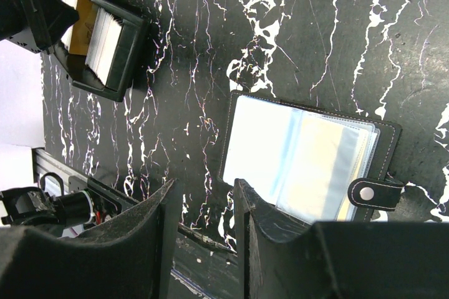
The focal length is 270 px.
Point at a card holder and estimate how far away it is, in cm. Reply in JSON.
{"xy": [269, 147], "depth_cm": 26.2}
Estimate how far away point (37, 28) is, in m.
0.292
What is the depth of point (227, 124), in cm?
30.2
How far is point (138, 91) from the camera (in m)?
0.400
